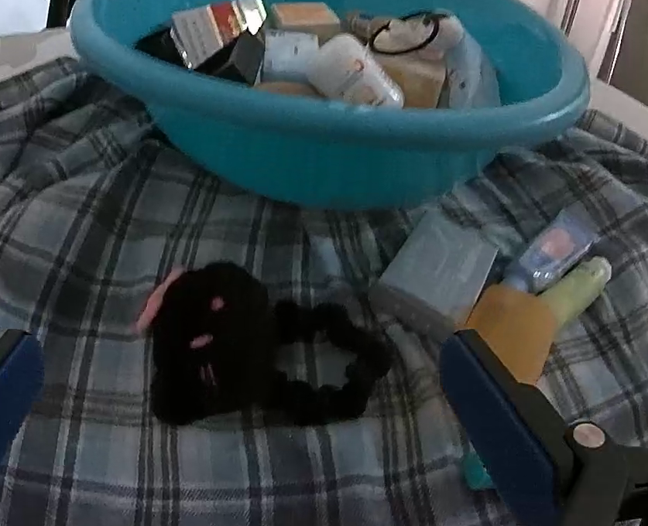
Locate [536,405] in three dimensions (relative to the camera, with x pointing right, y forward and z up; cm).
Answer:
(4.4, 8.7, -3.0)

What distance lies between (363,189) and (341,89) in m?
0.069

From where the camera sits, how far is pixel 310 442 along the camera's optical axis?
0.185 meters

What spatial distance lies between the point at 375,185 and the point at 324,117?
7.7 cm

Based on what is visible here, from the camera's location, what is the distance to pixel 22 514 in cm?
14.0

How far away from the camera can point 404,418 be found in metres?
0.196

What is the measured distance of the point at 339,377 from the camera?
20.7 centimetres

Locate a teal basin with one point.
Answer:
(321, 145)

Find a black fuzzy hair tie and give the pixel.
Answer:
[244,354]

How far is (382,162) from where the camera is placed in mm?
220

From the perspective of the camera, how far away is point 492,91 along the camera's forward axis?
29.5 cm

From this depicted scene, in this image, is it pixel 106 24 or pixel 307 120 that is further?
pixel 106 24

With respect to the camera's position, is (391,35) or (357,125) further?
(391,35)

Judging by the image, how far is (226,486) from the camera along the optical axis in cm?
16.7

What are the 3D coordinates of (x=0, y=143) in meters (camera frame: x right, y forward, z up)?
(-0.203, 0.243, 0.071)

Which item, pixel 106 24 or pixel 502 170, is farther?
pixel 502 170

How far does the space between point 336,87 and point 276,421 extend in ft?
0.621

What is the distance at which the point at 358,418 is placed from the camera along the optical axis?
19.5 centimetres

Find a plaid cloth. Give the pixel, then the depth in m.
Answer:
(89,215), 0.217 m

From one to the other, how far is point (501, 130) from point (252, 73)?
163mm
